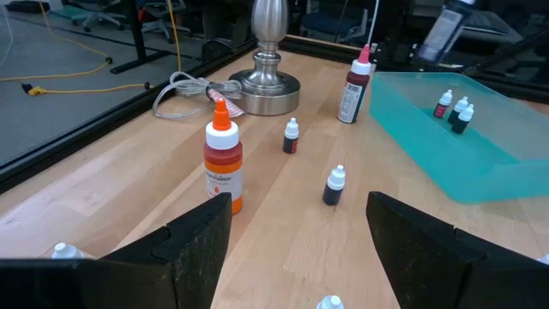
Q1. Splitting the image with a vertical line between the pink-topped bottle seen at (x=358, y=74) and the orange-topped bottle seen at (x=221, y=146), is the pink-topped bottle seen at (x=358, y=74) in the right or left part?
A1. right

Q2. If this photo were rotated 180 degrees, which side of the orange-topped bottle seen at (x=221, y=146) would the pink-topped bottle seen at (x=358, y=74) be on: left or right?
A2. left

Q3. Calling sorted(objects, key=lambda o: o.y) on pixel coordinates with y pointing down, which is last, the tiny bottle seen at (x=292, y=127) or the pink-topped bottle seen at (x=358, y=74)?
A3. the tiny bottle

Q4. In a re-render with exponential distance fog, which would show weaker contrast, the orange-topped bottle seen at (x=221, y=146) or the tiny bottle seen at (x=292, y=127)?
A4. the tiny bottle

